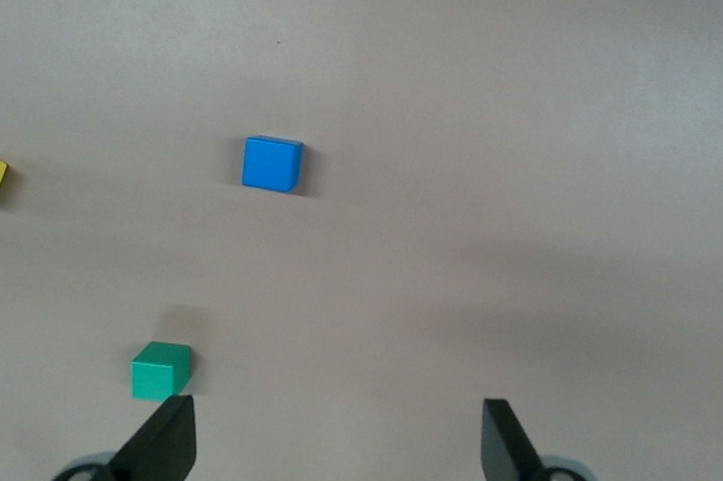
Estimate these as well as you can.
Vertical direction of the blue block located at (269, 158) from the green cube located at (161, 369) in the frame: up
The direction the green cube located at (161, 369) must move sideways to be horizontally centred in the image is right.
